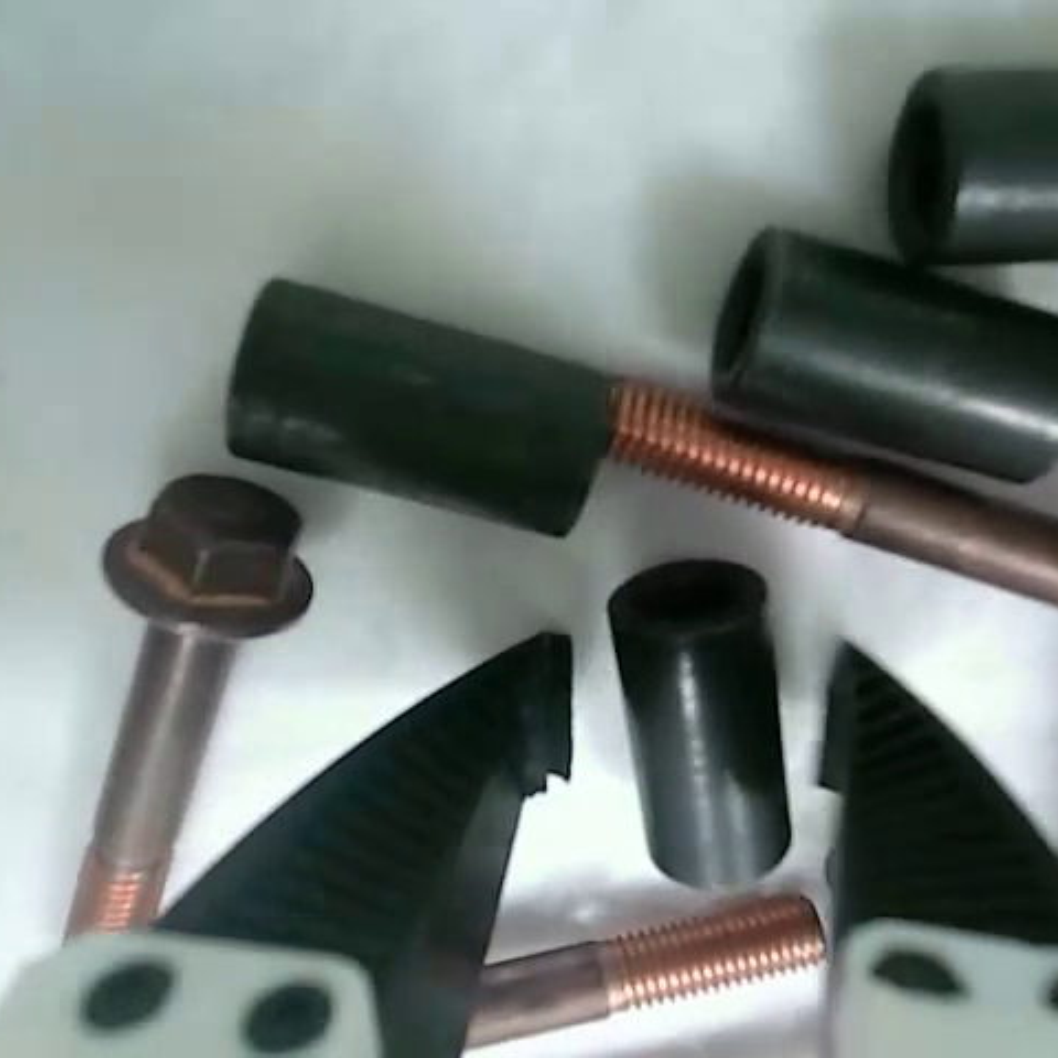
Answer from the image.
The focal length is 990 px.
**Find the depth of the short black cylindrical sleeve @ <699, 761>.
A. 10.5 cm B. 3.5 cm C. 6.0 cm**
A

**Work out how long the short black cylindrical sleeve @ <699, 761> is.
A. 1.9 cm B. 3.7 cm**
B

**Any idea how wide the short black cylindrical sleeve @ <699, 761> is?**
1.7 cm.

